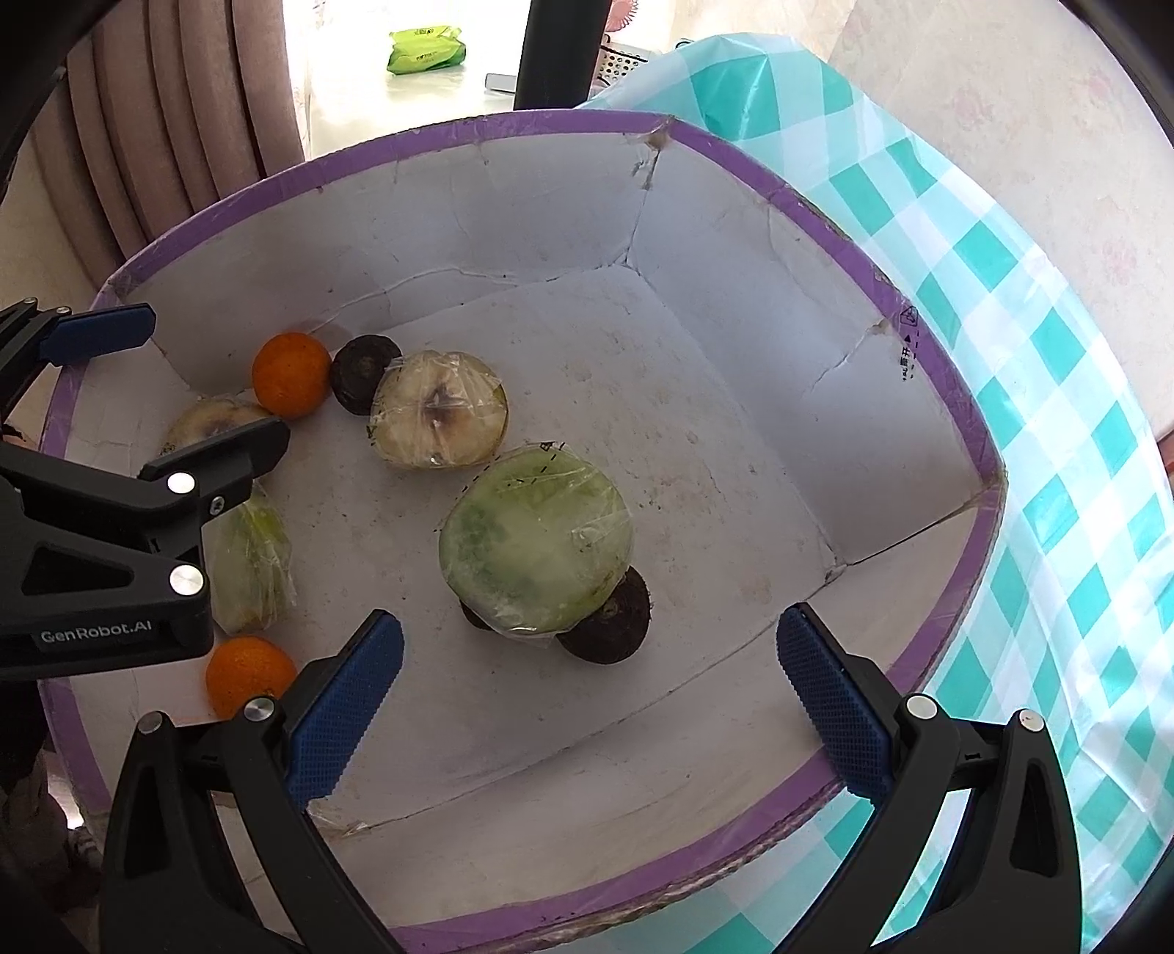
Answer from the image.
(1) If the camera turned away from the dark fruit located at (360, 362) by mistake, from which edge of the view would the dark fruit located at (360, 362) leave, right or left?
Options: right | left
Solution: left
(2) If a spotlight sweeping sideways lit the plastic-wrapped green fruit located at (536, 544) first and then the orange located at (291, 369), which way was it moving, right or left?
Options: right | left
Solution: left
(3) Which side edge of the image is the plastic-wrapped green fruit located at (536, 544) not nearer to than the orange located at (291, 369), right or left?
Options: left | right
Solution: left
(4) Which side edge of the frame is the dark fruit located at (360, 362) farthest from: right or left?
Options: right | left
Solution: right
